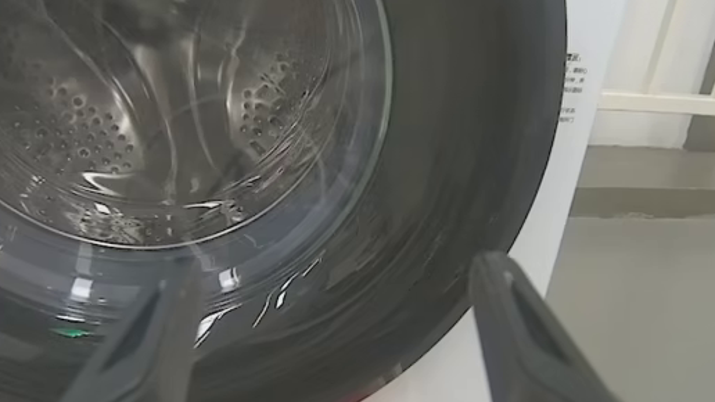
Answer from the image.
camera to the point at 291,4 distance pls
38.9 cm
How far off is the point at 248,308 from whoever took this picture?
45.1 cm
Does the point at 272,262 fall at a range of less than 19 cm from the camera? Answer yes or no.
no
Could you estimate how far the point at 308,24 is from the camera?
39.6 cm
